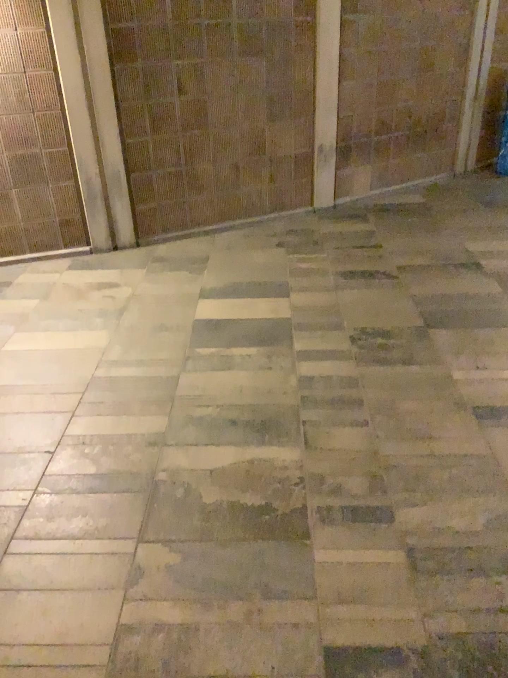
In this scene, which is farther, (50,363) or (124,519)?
(50,363)

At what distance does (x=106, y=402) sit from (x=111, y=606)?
111 centimetres

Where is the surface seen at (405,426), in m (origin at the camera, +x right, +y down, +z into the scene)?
(0.66, 0.41, 2.44)

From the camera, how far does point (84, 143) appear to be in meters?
4.10

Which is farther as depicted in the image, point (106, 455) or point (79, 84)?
point (79, 84)

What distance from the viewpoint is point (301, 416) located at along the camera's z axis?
2533mm

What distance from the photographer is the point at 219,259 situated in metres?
4.26

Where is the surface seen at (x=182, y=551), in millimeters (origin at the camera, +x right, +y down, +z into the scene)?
(-238, 742, 1899)

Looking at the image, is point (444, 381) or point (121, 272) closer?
point (444, 381)

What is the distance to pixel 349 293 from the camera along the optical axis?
3.63 meters

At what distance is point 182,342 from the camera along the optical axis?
317 cm

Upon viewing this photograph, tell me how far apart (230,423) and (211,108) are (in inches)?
114

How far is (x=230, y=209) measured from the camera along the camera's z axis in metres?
4.90

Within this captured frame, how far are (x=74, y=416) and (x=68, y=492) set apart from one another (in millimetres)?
507

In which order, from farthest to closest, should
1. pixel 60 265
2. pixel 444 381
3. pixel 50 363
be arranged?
pixel 60 265 > pixel 50 363 > pixel 444 381

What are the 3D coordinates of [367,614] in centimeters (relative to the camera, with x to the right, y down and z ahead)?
(34, 84, 166)

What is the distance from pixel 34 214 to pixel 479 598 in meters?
3.84

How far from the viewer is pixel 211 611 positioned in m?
1.70

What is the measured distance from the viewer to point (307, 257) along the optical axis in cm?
423

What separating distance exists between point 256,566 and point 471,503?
0.82 metres

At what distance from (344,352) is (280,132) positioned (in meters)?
2.54

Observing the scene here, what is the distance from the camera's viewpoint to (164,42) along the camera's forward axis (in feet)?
13.3

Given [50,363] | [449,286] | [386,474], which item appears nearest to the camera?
[386,474]
